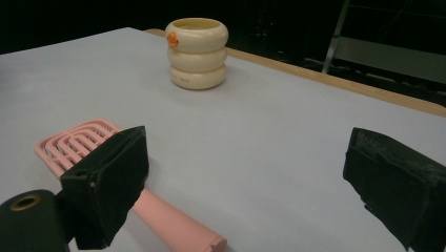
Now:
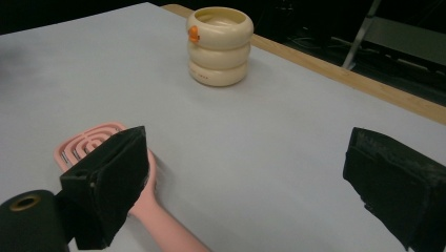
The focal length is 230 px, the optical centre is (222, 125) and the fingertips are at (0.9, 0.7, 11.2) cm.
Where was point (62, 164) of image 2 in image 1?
[45, 157]
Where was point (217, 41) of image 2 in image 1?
[195, 44]
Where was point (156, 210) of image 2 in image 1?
[148, 198]
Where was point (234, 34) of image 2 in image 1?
[210, 37]
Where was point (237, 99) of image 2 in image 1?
[219, 99]
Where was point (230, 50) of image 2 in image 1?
[208, 53]
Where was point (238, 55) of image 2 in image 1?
[216, 57]
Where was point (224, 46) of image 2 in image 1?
[202, 49]
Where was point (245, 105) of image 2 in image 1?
[227, 103]
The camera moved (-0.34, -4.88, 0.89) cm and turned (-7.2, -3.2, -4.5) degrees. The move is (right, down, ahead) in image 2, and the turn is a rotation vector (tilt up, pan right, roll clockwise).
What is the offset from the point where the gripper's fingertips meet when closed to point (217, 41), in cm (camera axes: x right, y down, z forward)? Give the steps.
In image 1: (195, 44)
Lens distortion: small
Without the rotation = (195, 44) rotated by (7.2, 3.2, 4.5) degrees = (215, 9)
Disparity in y = 9 - 41 = -32 px
Pixels from centre = 9 - 125 = -116 px
Depth = (focal length * move down - pixels from centre * move ahead) / disparity = (230 * (-4.88) - (-116) * 0.89) / (-32) = (-1122.4 - (-103.24)) / (-32) = -1019.16 / (-32) = 31.8 cm
Right of the camera: about -0.8 cm
Down from the camera: about -11.8 cm
Offset = (right, down, depth) - fingertips = (-0.8, -11.8, 31.8) - (0.9, 0.7, 11.2) = (-1.7, -12.5, 20.6) cm
Between the fingers? no
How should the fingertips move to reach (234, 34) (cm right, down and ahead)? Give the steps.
In image 1: (210, 37)
Lens distortion: small
Without the rotation = (210, 37) rotated by (7.2, 3.2, 4.5) degrees = (231, 2)
Disparity in y = 2 - 34 = -32 px
Pixels from centre = 2 - 125 = -123 px
Depth = (focal length * move down - pixels from centre * move ahead) / disparity = (230 * (-4.88) - (-123) * 0.89) / (-32) = (-1122.4 - (-109.47)) / (-32) = -1012.93 / (-32) = 31.7 cm
Right of the camera: about 1.6 cm
Down from the camera: about -12.7 cm
Offset = (right, down, depth) - fingertips = (1.6, -12.7, 31.7) - (0.9, 0.7, 11.2) = (0.7, -13.4, 20.5) cm
Between the fingers? no
